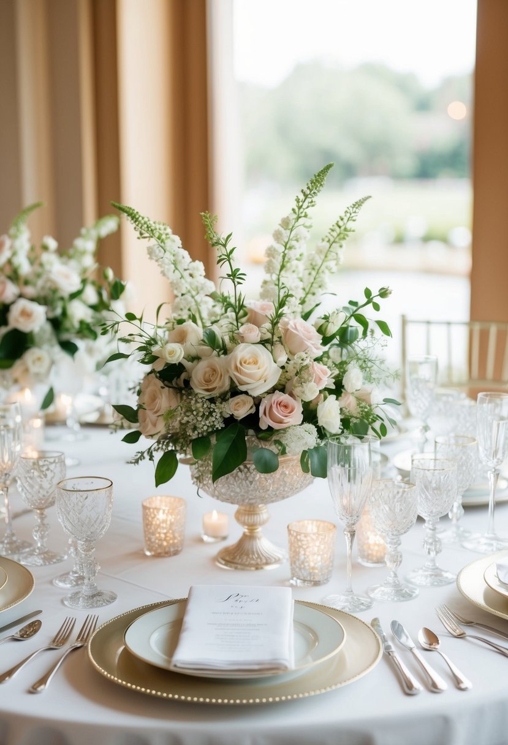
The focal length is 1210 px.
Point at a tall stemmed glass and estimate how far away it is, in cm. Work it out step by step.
Position in the image: (348, 504)
Endpoints: (348, 610), (350, 437)
Size in pixels = sqrt((350 - 348)^2 + (610 - 437)^2) = 173 px
Actual size: about 22.1 cm
Depth = focal length * actual size / size in pixels = 1210 * 22.1 / 173 = 154.6 cm
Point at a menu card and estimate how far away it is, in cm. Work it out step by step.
Position in the image: (237, 630)
Endpoints: (180, 632), (292, 625)
Size in pixels = sqrt((292 - 180)^2 + (632 - 625)^2) = 112 px
Actual size: about 12.9 cm
Depth = focal length * actual size / size in pixels = 1210 * 12.9 / 112 = 139.4 cm
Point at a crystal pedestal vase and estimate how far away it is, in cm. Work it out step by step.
Position in the image: (251, 506)
Endpoints: (249, 568), (251, 461)
Size in pixels = sqrt((251 - 249)^2 + (568 - 461)^2) = 107 px
Actual size: about 15.1 cm
Depth = focal length * actual size / size in pixels = 1210 * 15.1 / 107 = 170.8 cm
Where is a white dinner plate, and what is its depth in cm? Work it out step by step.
Position in the image: (168, 626)
Endpoints: (124, 641), (344, 641)
Size in pixels = 344 - 124 = 220 px
Actual size: about 25.8 cm
Depth = focal length * actual size / size in pixels = 1210 * 25.8 / 220 = 141.9 cm
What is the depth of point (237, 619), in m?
1.42
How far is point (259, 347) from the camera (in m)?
1.61
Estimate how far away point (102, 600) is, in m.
1.58
